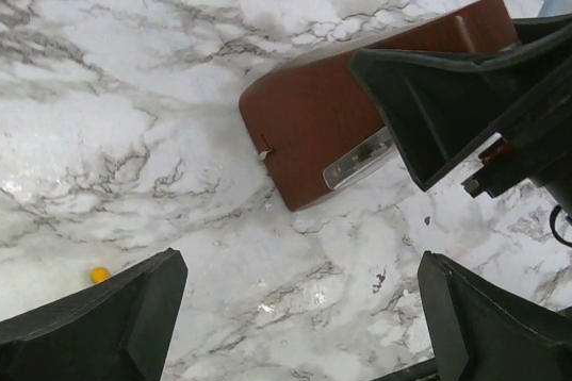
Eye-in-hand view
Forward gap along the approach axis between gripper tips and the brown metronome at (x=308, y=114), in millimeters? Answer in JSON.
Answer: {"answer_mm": 149}
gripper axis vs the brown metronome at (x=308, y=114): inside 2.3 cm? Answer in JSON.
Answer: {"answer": false}
